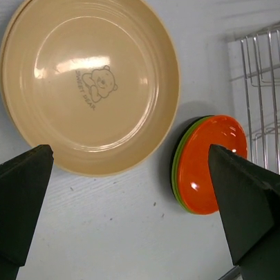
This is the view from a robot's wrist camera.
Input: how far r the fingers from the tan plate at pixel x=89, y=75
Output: approximately 17.5cm
